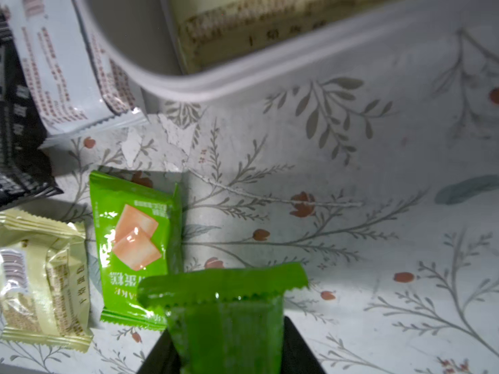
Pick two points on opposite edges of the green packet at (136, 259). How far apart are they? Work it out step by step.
True size ~ 7.6 cm
Edge pixels: (135, 183), (137, 326)
Size in pixels = sqrt((137 - 135)**2 + (326 - 183)**2) = 143 px
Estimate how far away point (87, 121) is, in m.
0.101
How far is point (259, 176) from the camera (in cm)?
10.8
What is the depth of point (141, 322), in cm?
12.6
